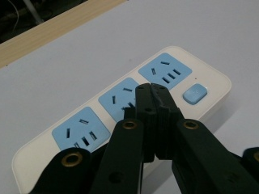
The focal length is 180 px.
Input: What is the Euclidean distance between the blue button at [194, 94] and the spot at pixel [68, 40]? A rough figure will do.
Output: 0.19 m
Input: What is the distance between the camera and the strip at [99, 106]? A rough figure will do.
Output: 0.14 m
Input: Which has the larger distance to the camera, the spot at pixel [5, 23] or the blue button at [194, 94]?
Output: the spot at pixel [5, 23]
